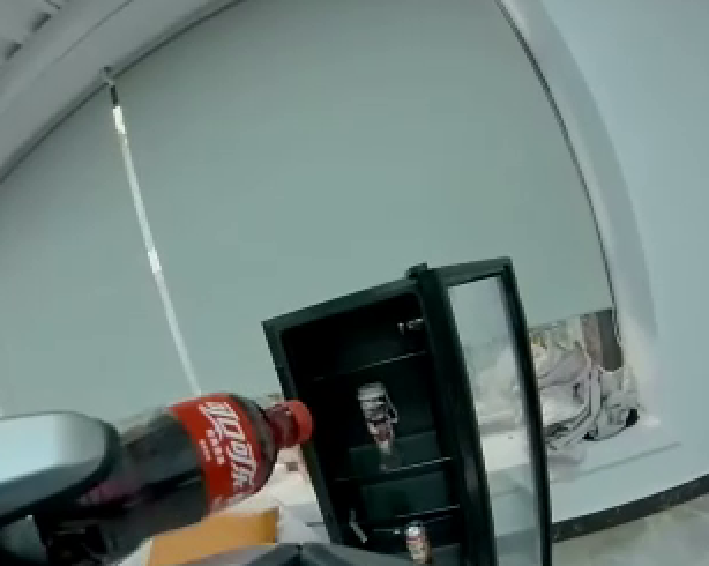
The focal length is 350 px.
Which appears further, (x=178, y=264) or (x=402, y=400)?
(x=178, y=264)

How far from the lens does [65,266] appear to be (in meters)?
1.514

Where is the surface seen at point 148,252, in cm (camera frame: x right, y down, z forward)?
(-91.5, -17.5, 144.9)

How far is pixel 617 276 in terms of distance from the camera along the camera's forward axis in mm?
1193

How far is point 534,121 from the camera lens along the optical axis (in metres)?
1.280

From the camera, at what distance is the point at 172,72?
1475 millimetres

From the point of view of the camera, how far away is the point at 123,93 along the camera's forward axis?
150.8 cm

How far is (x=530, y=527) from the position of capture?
0.880 m

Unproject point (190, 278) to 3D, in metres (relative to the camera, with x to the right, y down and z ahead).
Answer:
(-0.697, -0.043, 1.418)

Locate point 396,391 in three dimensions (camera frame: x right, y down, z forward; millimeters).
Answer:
(133, 326, 1031)

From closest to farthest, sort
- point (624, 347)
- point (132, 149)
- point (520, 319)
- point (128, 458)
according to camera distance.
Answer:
1. point (128, 458)
2. point (520, 319)
3. point (624, 347)
4. point (132, 149)

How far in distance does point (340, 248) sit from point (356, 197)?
0.653 feet

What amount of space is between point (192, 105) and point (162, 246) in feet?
2.115

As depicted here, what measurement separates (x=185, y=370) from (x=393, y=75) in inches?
58.82

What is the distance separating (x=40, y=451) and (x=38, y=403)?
2411mm

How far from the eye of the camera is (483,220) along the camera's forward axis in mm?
1289

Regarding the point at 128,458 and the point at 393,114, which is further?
the point at 393,114

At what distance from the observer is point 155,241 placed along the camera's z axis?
4.745 feet

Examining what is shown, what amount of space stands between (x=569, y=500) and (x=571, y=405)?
370mm

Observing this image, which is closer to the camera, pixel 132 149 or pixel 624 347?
pixel 624 347

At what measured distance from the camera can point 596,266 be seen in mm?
1239

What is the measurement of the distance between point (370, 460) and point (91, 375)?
151.6 cm

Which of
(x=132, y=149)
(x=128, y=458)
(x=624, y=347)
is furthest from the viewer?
(x=132, y=149)
